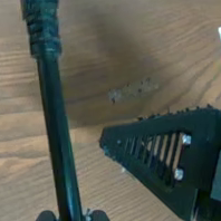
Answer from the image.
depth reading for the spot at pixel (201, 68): 0.532 m.
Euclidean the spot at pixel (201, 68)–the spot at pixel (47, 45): 0.465 m.
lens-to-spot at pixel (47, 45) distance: 0.092 m.
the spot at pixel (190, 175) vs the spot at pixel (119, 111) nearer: The spot at pixel (190, 175).
